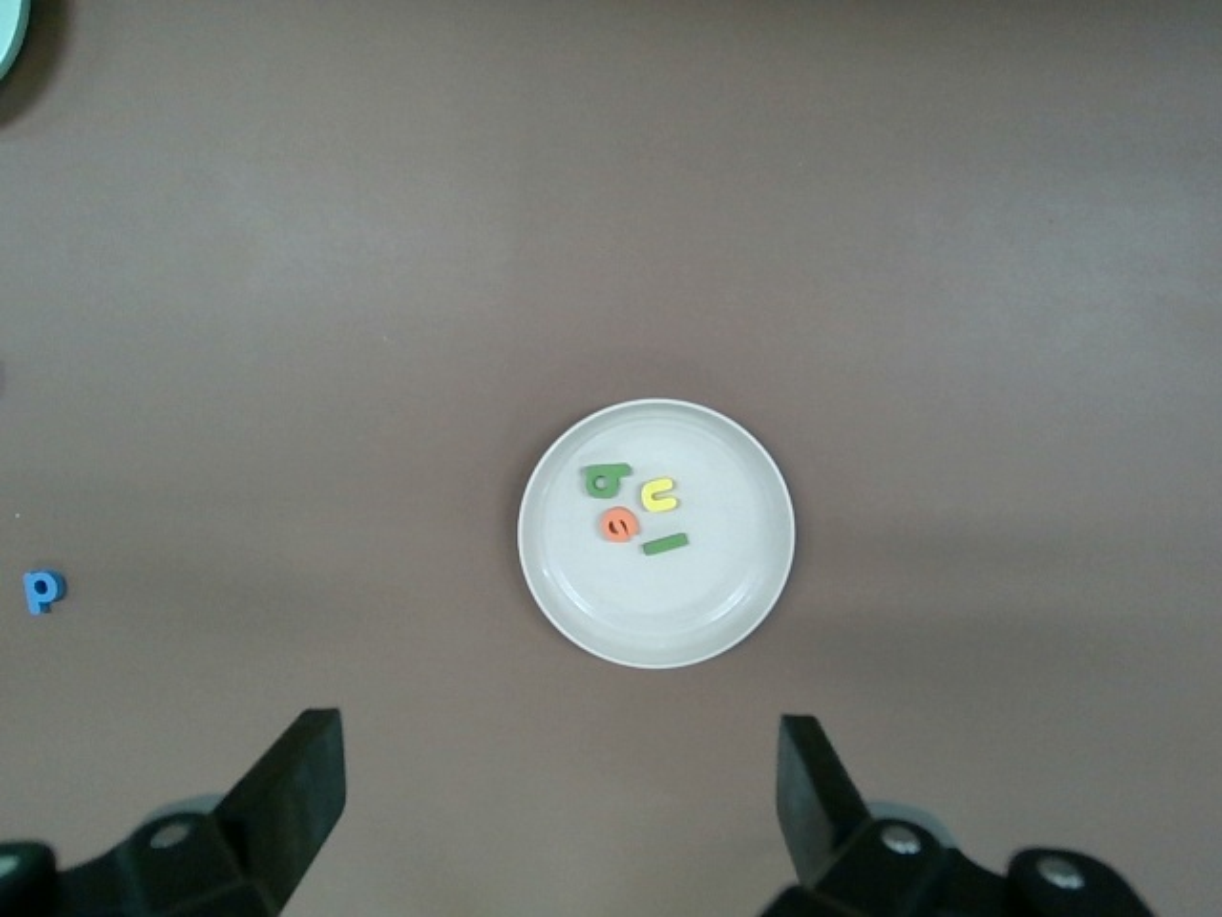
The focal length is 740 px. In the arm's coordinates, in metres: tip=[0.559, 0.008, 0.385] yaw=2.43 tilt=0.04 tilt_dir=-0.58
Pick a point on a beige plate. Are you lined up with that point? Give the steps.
Beige plate: pixel (711, 598)
Where the gripper would land: (614, 480)
Offset right in the image ≈ 0.071 m
Offset up in the image ≈ -0.090 m
Image right, in the arm's axes = (cos(yaw), sin(yaw)) = (cos(2.43), sin(2.43)) = (-0.757, 0.653)
Image up, in the arm's axes = (-sin(yaw), cos(yaw)) = (-0.653, -0.757)
Move = offset right × image right + offset up × image up = 0.071 × (-0.757, 0.653) + (-0.090) × (-0.653, -0.757) = (0.005, 0.114) m
Target = tip + move = (0.559, 0.008) + (0.005, 0.114) = (0.564, 0.122) m
Length of the move = √(0.005² + 0.114²) = 0.114 m
Lined up (within 0.02 m)? 0.114 ≥ 0.02, so no
